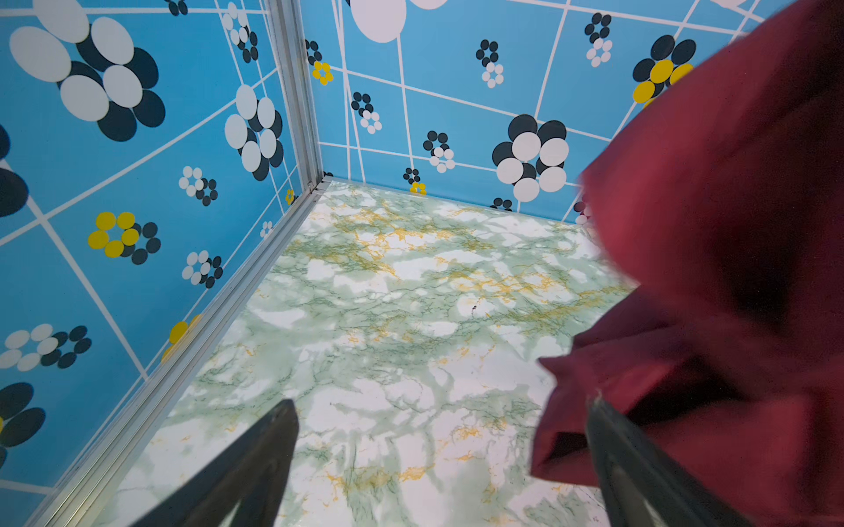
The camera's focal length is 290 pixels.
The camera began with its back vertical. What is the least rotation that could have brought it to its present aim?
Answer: 46 deg
